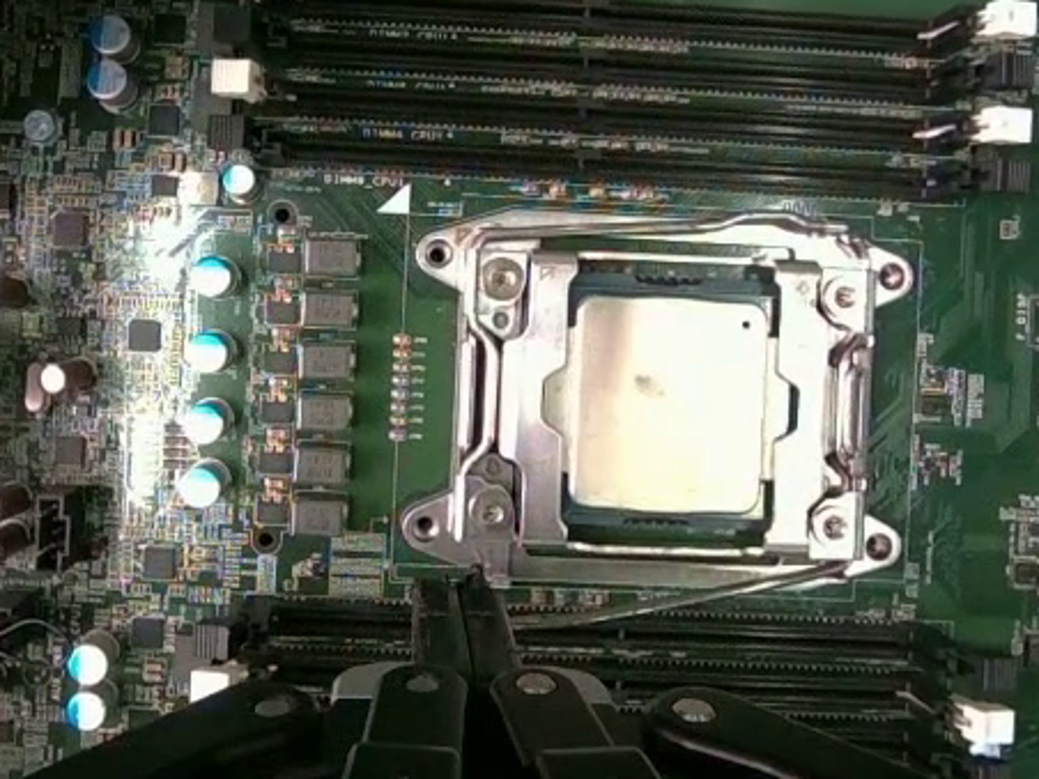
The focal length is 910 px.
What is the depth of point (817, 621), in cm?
18.7
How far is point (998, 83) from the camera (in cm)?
17.2
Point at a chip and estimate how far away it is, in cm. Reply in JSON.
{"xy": [143, 334], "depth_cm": 18.5}
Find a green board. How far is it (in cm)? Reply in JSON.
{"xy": [1005, 398], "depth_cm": 18.9}
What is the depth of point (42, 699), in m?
0.18
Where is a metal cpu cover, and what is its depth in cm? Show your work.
Pixel: (665, 371)
Endpoints: (459, 389), (868, 407)
Apparent span = sqrt((868 - 459)^2 + (407 - 389)^2) = 409 px
Physical span: about 8.3 cm
Depth = focal length * physical span / apparent span = 910 * 8.3 / 409 = 18.5 cm
